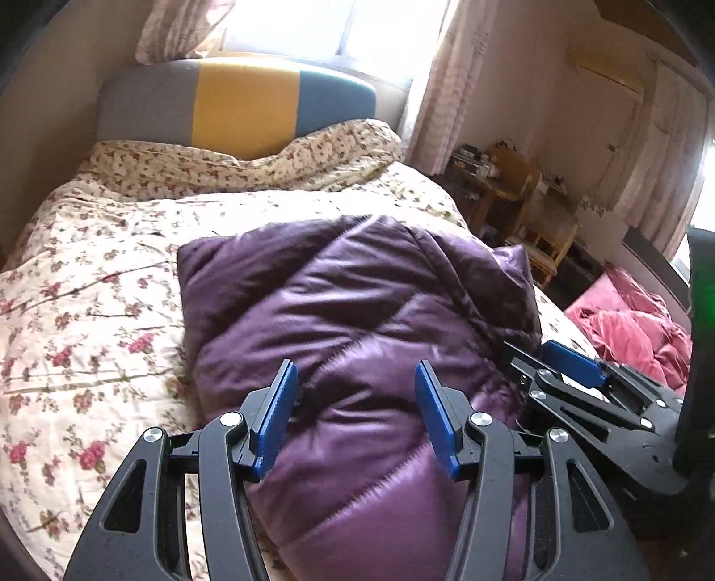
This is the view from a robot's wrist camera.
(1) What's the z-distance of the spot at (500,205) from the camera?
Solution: The camera is 1.486 meters from the spot at (500,205).
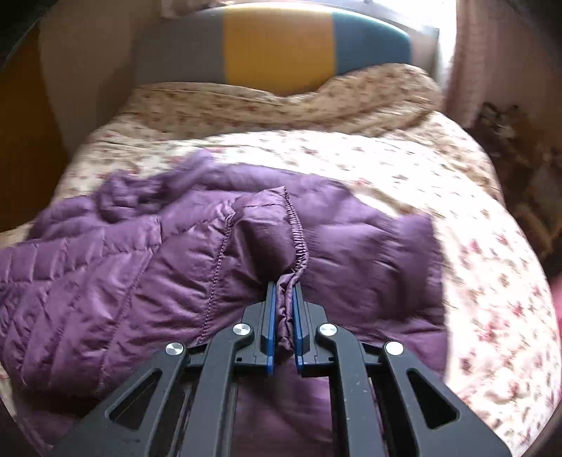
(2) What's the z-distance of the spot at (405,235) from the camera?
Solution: The camera is 0.148 meters from the spot at (405,235).
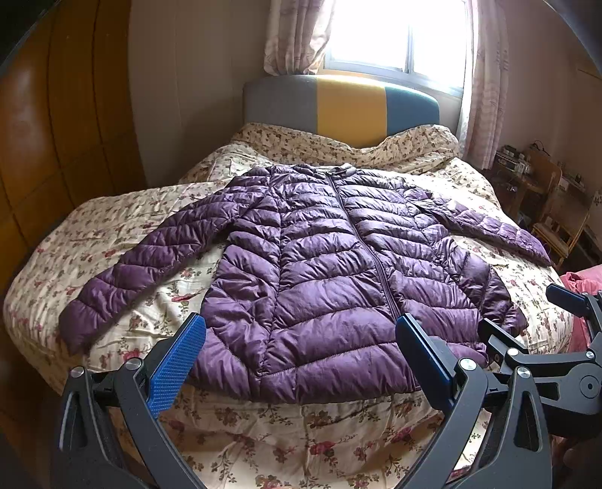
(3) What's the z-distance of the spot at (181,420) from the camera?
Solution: The camera is 0.190 meters from the spot at (181,420).
